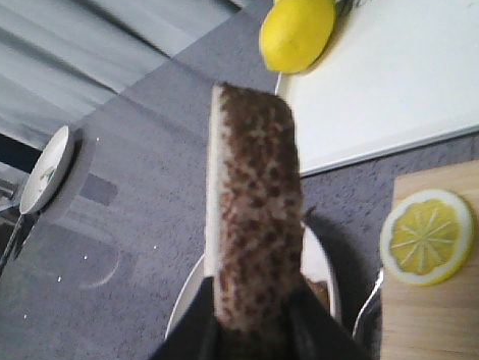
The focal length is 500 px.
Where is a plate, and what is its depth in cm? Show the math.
Position in the image: (52, 164)
Opposite edges: (28, 213), (69, 131)
Span in the image = √((69 - 28)² + (213 - 131)²) = 92 px
Actual span ≈ 19.4 cm
Distance = focal length × actual span / span in the image = 500 × 19.4 / 92 = 105.4 cm
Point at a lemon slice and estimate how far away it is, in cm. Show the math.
Position in the image: (426, 239)
Opposite edges: (427, 190), (427, 285)
Span in the image = 285 - 190 = 95 px
Actual span ≈ 5.6 cm
Distance = focal length × actual span / span in the image = 500 × 5.6 / 95 = 29.5 cm
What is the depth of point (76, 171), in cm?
99.6
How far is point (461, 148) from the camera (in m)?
0.317
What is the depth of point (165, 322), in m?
0.490
